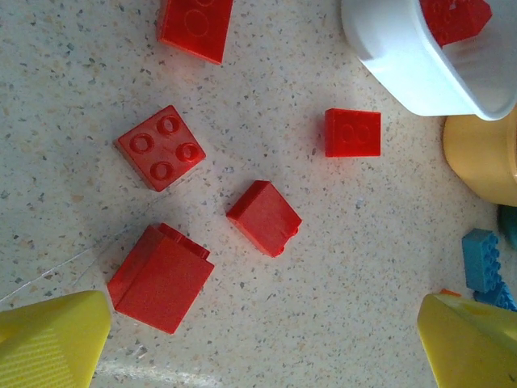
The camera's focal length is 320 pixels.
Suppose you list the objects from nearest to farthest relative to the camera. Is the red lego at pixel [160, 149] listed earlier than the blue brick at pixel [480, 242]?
yes
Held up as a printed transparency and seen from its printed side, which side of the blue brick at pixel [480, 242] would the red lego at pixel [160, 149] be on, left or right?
left
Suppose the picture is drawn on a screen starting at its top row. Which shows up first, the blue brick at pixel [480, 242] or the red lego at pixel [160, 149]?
the red lego
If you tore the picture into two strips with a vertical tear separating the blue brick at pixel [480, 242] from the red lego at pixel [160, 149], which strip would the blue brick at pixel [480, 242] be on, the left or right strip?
right
